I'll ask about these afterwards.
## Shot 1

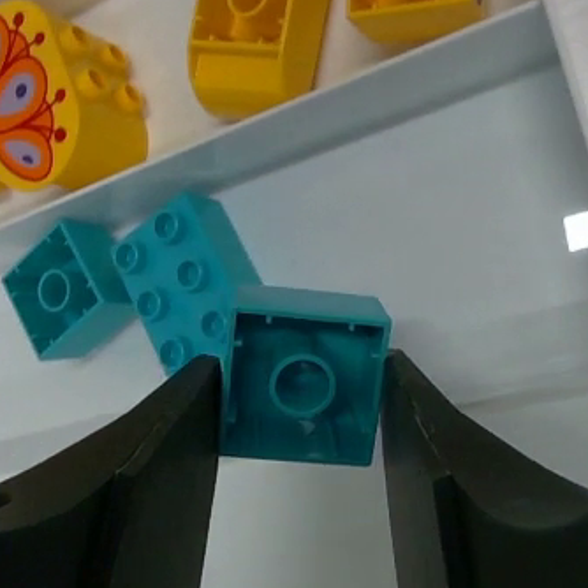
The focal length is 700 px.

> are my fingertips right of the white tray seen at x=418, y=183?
No.
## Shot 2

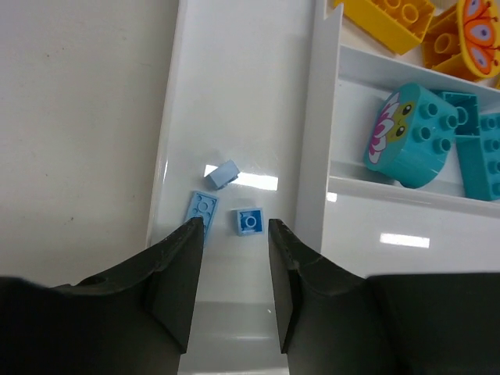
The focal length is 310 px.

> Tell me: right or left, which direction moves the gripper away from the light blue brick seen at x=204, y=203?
Right.
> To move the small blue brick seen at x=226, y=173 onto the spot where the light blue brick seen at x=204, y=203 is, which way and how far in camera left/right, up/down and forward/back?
1.4 cm to the left; 1.7 cm down; 0.9 cm forward.
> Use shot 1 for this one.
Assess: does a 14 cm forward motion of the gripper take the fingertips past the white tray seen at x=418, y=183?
Yes.
